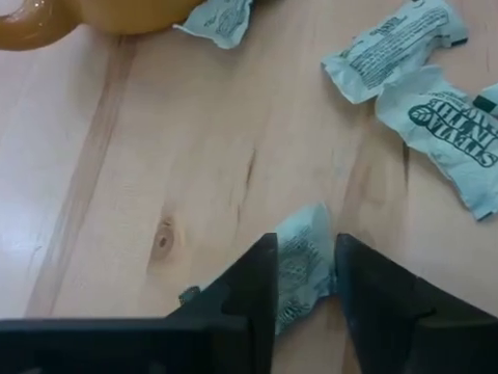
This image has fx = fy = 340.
Along the tool's pointing axis, how far past the tip is the packet @ [486, 157]? Tell me briefly. Answer: Approximately 8 mm.
Along the tool's pointing axis, how far past the tip is the yellow mug? Tell me briefly. Answer: Approximately 55 mm.
Before grasping, in my camera's picture, do I need to go up or down to point straight at the yellow mug? Tell me briefly. Answer: Up.
Would you need to slide right to line up with the yellow mug? Reply YES or NO. Answer: NO
In the wrist-mounted camera's frame, is an up or a down shift needed to point at the packet @ [486, 157]? Tell me briefly. Answer: Shift up, then it points at the packet @ [486, 157].
How far sideways must you move the gripper to be aligned with the packet @ [486, 157]? Tell me briefly. Answer: 57 mm to the right, more or less.
